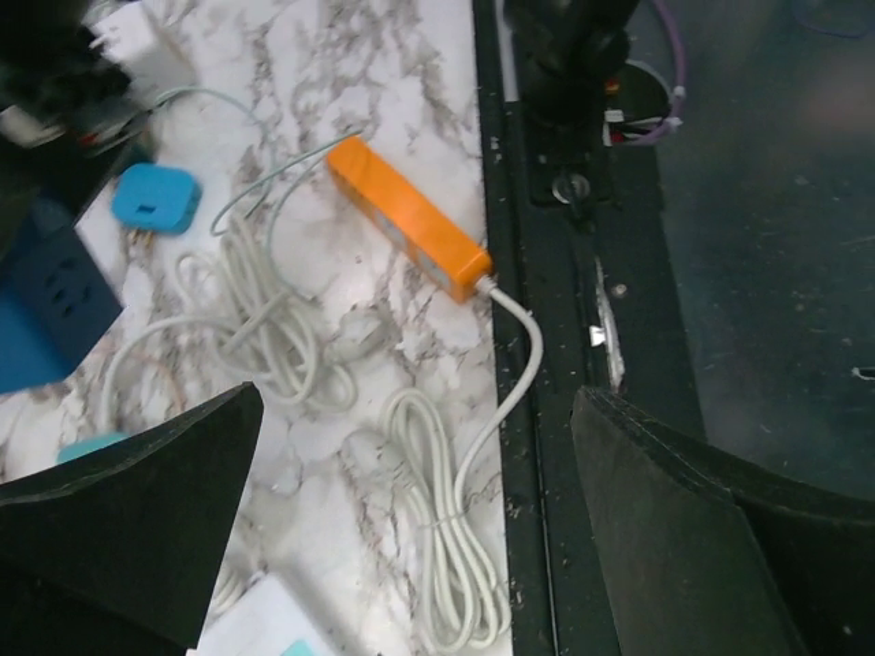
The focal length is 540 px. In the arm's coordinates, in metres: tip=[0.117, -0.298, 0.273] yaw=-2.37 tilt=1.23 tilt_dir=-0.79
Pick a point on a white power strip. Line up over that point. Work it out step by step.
White power strip: at (265, 625)
Where the gripper would land: (444, 480)
Offset right in the picture ≈ -0.114 m
Offset up in the picture ≈ -0.089 m
Picture right, in the arm's axes = (cos(yaw), sin(yaw)) = (cos(-2.37), sin(-2.37)) = (-0.717, -0.697)
Picture up, in the arm's axes = (-sin(yaw), cos(yaw)) = (0.697, -0.717)
Move = offset right × picture right + offset up × picture up = -0.114 × (-0.717, -0.697) + (-0.089) × (0.697, -0.717) = (0.020, 0.143) m
New position = tip + move = (0.117, -0.298) + (0.020, 0.143) = (0.137, -0.155) m
Distance to move = √(0.020² + 0.143²) = 0.144 m
Lined up to begin with (within 0.02 m)? 0.144 ≥ 0.02, so no
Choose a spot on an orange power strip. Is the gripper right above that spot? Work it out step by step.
Orange power strip: at (451, 258)
Where the gripper would land: (444, 480)
Offset right in the picture ≈ 0.006 m
Offset up in the picture ≈ 0.154 m
Picture right, in the arm's axes = (cos(yaw), sin(yaw)) = (cos(-2.37), sin(-2.37)) = (-0.717, -0.697)
Picture up, in the arm's axes = (-sin(yaw), cos(yaw)) = (0.697, -0.717)
Move = offset right × picture right + offset up × picture up = 0.006 × (-0.717, -0.697) + 0.154 × (0.697, -0.717) = (0.103, -0.115) m
New position = tip + move = (0.117, -0.298) + (0.103, -0.115) = (0.220, -0.413) m
Distance to move = √(0.103² + (-0.115)²) = 0.154 m
Lined up (within 0.02 m)? 0.154 ≥ 0.02, so no
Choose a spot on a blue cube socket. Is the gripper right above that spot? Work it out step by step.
Blue cube socket: at (156, 198)
Where the gripper would land: (444, 480)
Offset right in the picture ≈ -0.242 m
Offset up in the picture ≈ 0.231 m
Picture right, in the arm's axes = (cos(yaw), sin(yaw)) = (cos(-2.37), sin(-2.37)) = (-0.717, -0.697)
Picture up, in the arm's axes = (-sin(yaw), cos(yaw)) = (0.697, -0.717)
Move = offset right × picture right + offset up × picture up = -0.242 × (-0.717, -0.697) + 0.231 × (0.697, -0.717) = (0.335, 0.003) m
New position = tip + move = (0.117, -0.298) + (0.335, 0.003) = (0.452, -0.295) m
Distance to move = √(0.335² + 0.003²) = 0.335 m
Lined up (within 0.02 m)? 0.335 ≥ 0.02, so no
